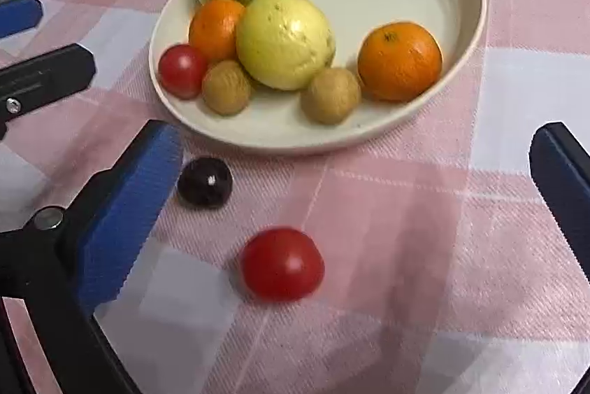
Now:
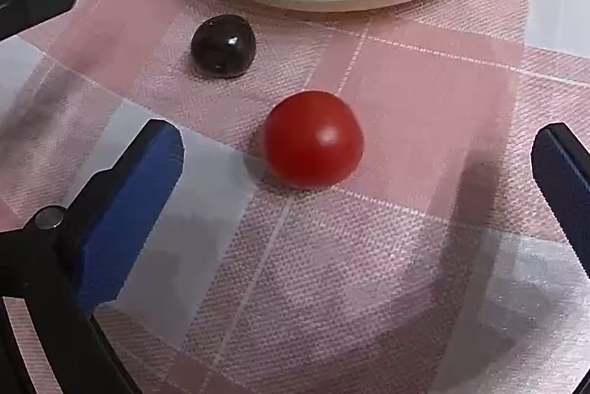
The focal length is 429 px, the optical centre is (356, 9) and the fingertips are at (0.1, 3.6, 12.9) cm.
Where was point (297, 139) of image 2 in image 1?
[268, 266]
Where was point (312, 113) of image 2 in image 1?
[280, 245]
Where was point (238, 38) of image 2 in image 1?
[215, 176]
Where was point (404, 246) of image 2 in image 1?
[365, 346]
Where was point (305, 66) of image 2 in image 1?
[273, 200]
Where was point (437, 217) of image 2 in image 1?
[392, 323]
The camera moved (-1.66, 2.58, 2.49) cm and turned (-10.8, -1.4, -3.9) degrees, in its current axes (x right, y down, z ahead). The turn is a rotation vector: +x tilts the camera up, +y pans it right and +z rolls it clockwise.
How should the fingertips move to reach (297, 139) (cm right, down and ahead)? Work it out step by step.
Match in image 1: (268, 266)
Lens distortion: too large to triangulate
Depth ~ 12.7 cm
Right of the camera ~ -1.8 cm
Down from the camera ~ 4.0 cm
Offset = (right, down, depth) - fingertips = (-1.8, 4.0, 12.7) - (0.1, 3.6, 12.9) = (-1.9, 0.4, -0.2) cm
Between the fingers? yes
